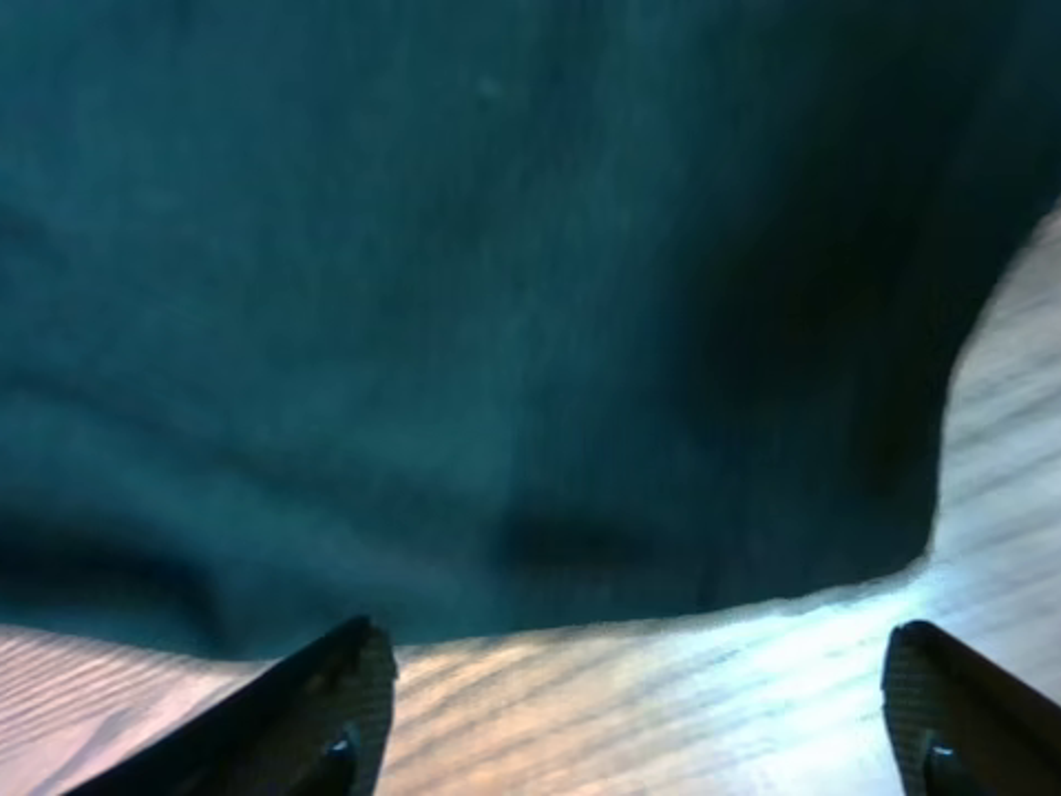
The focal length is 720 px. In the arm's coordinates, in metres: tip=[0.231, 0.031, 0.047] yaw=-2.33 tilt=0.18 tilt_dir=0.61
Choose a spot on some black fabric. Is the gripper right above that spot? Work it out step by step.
Black fabric: pixel (458, 297)
Spot straight below the gripper: (686, 458)
Offset right in the picture ≈ -0.047 m
Offset up in the picture ≈ 0.032 m
Picture right, in the arm's axes = (cos(yaw), sin(yaw)) = (cos(-2.33), sin(-2.33)) = (-0.688, -0.725)
Picture up, in the arm's axes = (-sin(yaw), cos(yaw)) = (0.725, -0.688)
Move = offset right · picture right + offset up · picture up = -0.047 · (-0.688, -0.725) + 0.032 · (0.725, -0.688) = (0.056, 0.012) m
Target = tip + move = (0.231, 0.031) + (0.056, 0.012) = (0.287, 0.043) m
Length of the move = √(0.056² + 0.012²) = 0.057 m
Lined up (within 0.02 m)? 0.057 ≥ 0.02, so no
